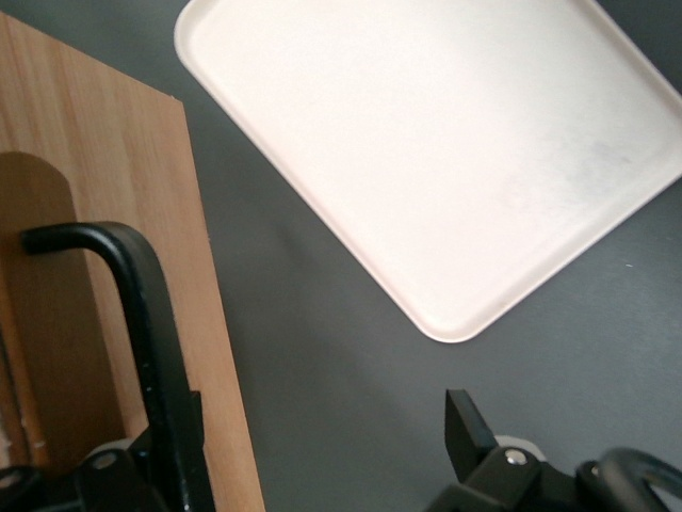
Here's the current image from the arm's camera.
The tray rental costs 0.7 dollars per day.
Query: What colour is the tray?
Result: The tray is off-white with a slight pink tint.
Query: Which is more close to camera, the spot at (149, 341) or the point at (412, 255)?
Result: the spot at (149, 341)
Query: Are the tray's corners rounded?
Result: Yes, the corners in view are rounded.
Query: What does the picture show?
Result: A shallow tray lies on a plain surface near a wooden object with a rounded slot, with gripper parts at the lower edge.
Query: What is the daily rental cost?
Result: The daily rental cost is 0.7 dollars.
